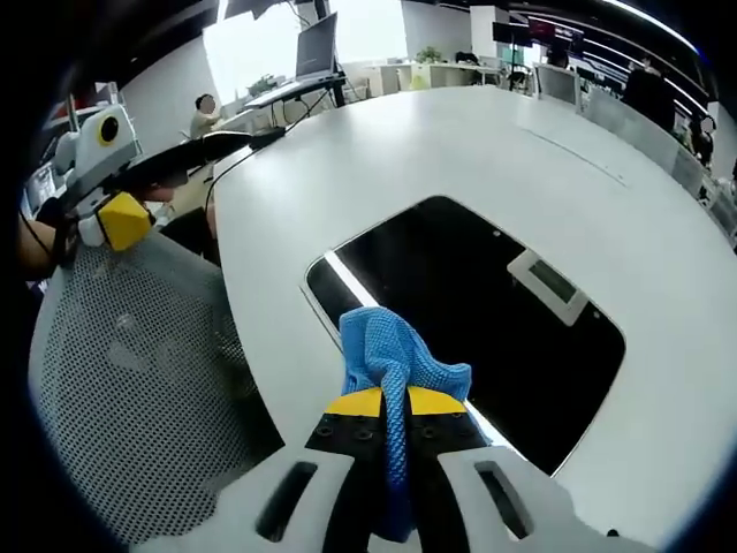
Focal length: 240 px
What is the distance between the camera and the spot at pixel (176, 272)? Reply in plain English. Looks like 6.7 in.
The blue cleaning cloth @ (393, 350) and the white table @ (461, 161): which one is nearer to the camera? Reply in plain English. The nearer one is the blue cleaning cloth.
Camera-wise, the spot at pixel (441, 103) or the spot at pixel (430, 416), which is closer? Reply in plain English. That's the spot at pixel (430, 416).
Tell me how far it is between the white table @ (461, 161) and the spot at pixel (301, 237). Reply in plain English. Close to 8.9 in.
Please tell me the depth of the spot at pixel (542, 110) as seen from the camera. Reply in plain English. The camera is 21.4 in from the spot at pixel (542, 110).
Depth to the spot at pixel (301, 237), please. Reply in plain English. It's 8.9 in away.
Estimate depth: the spot at pixel (258, 92). Reply in plain English. That's 67.0 in.
